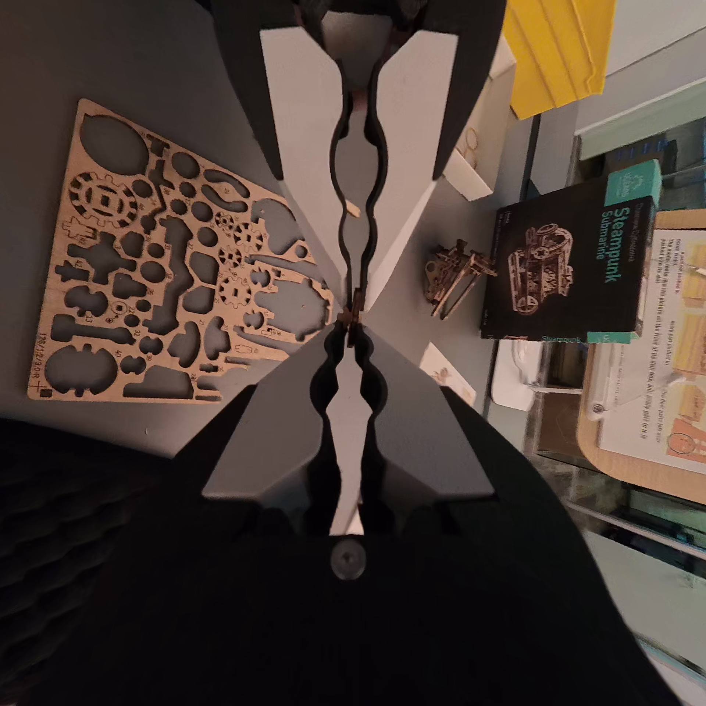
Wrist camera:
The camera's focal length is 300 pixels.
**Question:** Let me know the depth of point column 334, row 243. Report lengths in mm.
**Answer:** 125

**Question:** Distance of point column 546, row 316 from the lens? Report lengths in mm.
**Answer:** 374

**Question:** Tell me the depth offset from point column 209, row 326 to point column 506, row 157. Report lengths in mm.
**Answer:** 247

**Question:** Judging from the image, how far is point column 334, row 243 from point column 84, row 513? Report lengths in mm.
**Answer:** 195

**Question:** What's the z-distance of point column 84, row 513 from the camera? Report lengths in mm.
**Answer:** 161

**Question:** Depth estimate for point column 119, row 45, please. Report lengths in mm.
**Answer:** 171

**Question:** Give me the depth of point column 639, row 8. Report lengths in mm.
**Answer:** 2053

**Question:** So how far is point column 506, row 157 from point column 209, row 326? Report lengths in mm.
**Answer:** 507

